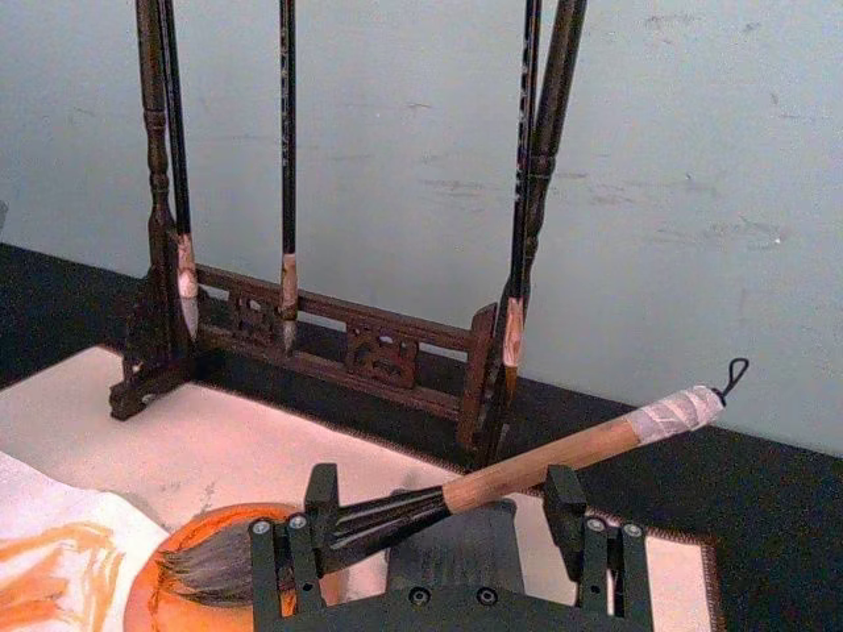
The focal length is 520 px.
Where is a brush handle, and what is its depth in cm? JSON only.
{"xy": [689, 408], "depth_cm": 19.7}
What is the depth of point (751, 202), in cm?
36.2
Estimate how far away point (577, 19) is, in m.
0.224
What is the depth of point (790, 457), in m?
0.381
